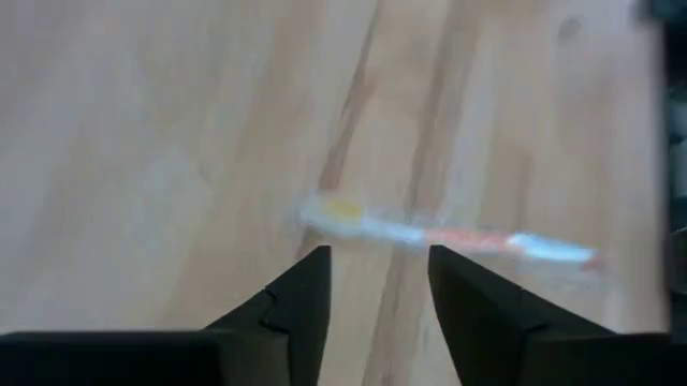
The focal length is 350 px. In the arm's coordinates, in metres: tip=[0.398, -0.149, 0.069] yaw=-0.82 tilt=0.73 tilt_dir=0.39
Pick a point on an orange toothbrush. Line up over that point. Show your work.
Orange toothbrush: at (430, 233)
Spot straight below the gripper: (323, 278)
Gap right in the image ≈ 0.062 m
Gap up in the image ≈ 0.027 m
Image right, in the arm's axes = (cos(yaw), sin(yaw)) = (cos(-0.82), sin(-0.82)) = (0.682, -0.731)
Image up, in the arm's axes = (-sin(yaw), cos(yaw)) = (0.731, 0.682)
Move = gap right × image right + gap up × image up = 0.062 × (0.682, -0.731) + 0.027 × (0.731, 0.682) = (0.062, -0.027) m
Target = tip + move = (0.398, -0.149) + (0.062, -0.027) = (0.460, -0.176) m
Distance to move = √(0.062² + (-0.027)²) = 0.068 m
Already lined up (within 0.02 m)? 0.068 ≥ 0.02, so no
